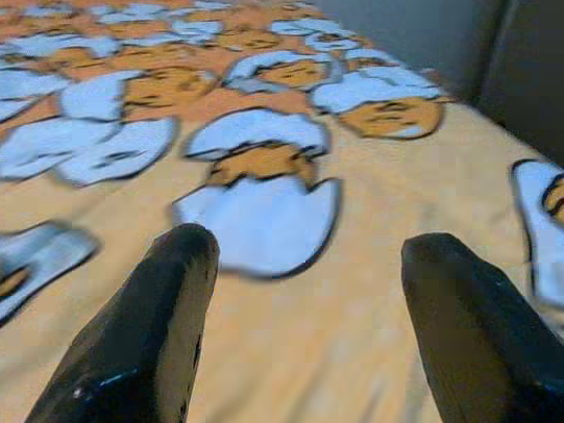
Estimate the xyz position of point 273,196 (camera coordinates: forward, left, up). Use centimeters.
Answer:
(33.2, 0.7, 1.2)

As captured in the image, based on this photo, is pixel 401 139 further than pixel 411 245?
Yes

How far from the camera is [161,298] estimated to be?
0.068 meters

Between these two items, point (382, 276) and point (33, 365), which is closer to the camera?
point (33, 365)

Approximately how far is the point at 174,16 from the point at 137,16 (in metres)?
0.080

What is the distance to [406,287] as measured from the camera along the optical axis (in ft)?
0.351

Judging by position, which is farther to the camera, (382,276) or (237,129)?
(237,129)

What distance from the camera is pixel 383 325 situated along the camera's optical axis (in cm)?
24.2

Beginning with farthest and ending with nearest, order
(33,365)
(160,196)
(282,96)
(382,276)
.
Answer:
(282,96) > (160,196) > (382,276) > (33,365)

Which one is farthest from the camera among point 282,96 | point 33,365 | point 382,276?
point 282,96

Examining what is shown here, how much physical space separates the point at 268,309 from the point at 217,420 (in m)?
0.067

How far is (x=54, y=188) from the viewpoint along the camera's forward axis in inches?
13.27

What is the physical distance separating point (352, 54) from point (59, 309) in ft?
1.926

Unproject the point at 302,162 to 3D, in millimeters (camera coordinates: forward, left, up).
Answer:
(375, -18, 43)

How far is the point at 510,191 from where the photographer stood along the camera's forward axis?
34.3 cm

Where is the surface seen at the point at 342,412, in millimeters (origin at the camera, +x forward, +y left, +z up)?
(205, -29, -97)

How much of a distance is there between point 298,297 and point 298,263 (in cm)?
2.8

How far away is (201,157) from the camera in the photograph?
0.379m

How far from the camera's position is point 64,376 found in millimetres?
60

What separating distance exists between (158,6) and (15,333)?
936mm

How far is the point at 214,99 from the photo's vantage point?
0.496m

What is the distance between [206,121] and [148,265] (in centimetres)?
38.3

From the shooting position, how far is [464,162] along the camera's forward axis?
14.93 inches
